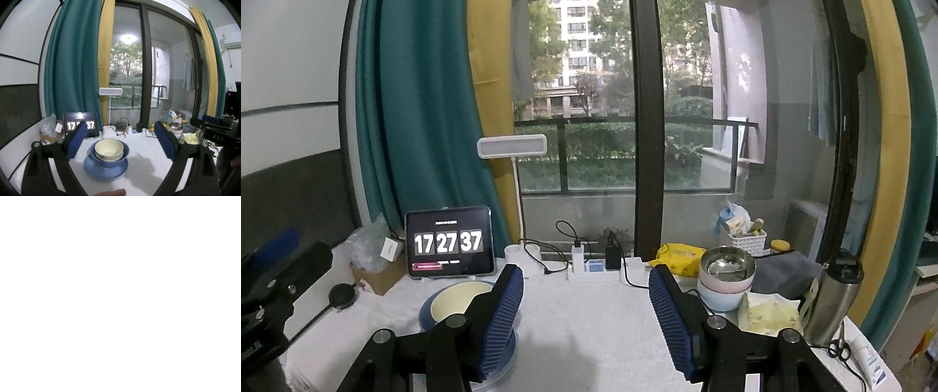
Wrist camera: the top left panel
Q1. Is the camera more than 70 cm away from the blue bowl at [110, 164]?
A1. no

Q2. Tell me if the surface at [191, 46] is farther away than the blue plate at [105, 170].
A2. yes

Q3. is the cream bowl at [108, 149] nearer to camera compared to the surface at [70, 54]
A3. yes

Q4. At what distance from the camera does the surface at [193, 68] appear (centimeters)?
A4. 91.2

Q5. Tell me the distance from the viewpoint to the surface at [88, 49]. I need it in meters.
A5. 0.525

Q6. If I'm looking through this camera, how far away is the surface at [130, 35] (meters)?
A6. 0.729

